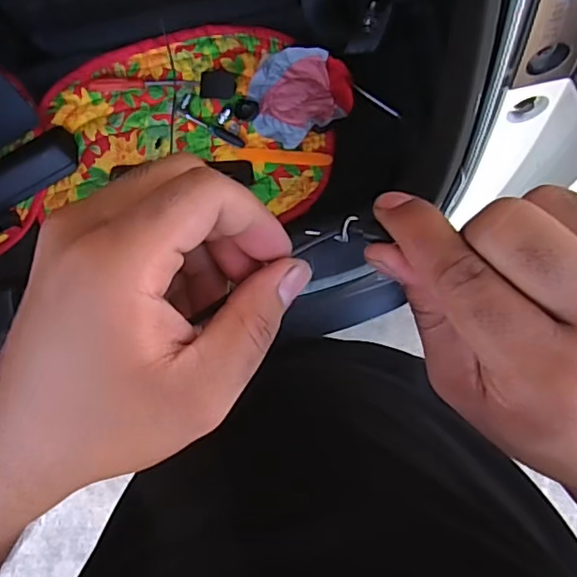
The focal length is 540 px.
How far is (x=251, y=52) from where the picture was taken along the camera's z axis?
870 millimetres

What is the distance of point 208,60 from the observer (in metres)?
0.88

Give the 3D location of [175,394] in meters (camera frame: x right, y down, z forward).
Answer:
(-0.036, 0.033, 0.167)

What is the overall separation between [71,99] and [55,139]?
0.245 ft

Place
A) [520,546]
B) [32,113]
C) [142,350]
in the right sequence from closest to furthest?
[142,350], [520,546], [32,113]

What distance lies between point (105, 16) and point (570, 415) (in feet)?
2.93

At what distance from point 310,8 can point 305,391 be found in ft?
2.32

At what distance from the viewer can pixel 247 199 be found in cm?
17.8

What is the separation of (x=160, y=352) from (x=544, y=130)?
446mm

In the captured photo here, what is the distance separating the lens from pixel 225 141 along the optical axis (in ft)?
2.85

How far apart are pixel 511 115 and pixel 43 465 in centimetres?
46.2

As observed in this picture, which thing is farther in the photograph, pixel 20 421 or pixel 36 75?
pixel 36 75

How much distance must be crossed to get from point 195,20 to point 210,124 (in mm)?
181

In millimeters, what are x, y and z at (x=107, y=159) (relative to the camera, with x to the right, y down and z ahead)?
(-307, -218, 866)

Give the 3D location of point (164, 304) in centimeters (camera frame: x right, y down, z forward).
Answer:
(-4.0, 0.5, 16.5)

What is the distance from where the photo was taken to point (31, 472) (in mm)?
169

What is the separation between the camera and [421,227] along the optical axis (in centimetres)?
18.4

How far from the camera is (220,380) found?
0.572 feet

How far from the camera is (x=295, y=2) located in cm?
86.1

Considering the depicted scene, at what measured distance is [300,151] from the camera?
2.817 ft

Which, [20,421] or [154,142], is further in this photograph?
[154,142]

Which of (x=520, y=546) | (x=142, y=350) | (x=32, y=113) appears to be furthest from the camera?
(x=32, y=113)

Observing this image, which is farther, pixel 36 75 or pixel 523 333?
pixel 36 75
